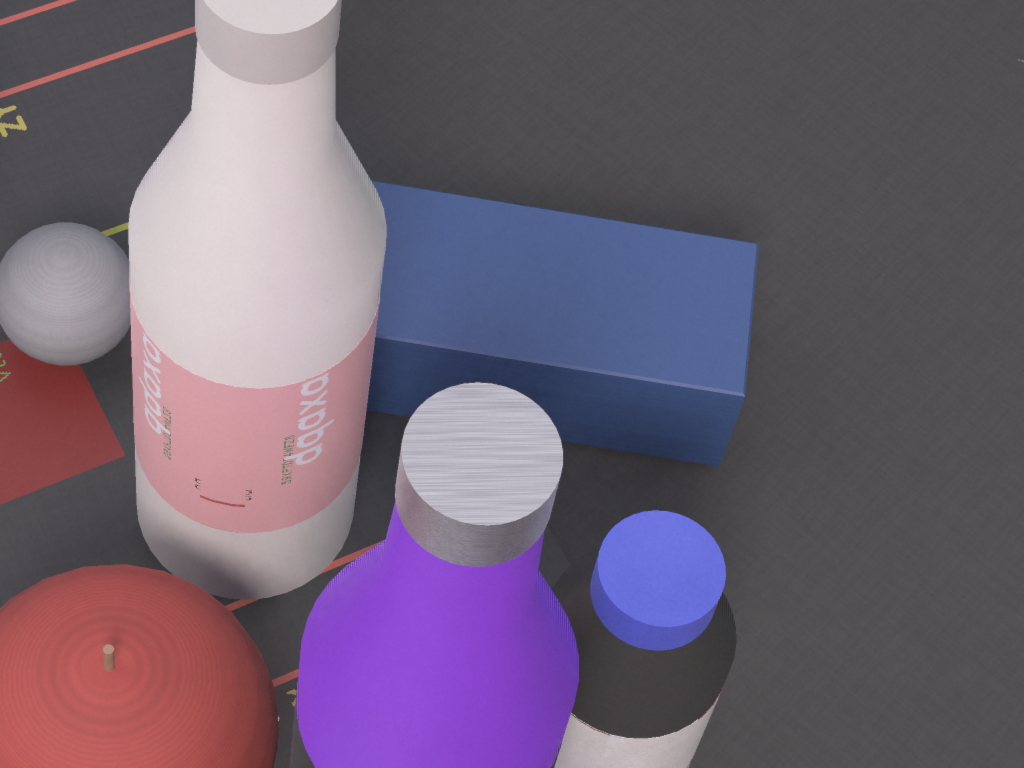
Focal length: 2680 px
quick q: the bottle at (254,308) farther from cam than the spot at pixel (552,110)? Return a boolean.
false
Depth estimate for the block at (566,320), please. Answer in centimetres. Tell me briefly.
The block at (566,320) is at a depth of 73.5 centimetres.
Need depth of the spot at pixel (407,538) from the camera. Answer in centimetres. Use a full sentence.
As far as I can tell, the spot at pixel (407,538) is 50.8 centimetres from the camera.
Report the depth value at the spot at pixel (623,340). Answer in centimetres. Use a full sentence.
The photo places the spot at pixel (623,340) at a depth of 73.4 centimetres.
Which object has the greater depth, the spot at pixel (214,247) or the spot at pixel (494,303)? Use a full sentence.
Ranking the spot at pixel (214,247) and the spot at pixel (494,303) by depth, the farther comes out as the spot at pixel (494,303).
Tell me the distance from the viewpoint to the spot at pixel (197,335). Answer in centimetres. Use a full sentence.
As far as I can tell, the spot at pixel (197,335) is 61.4 centimetres from the camera.
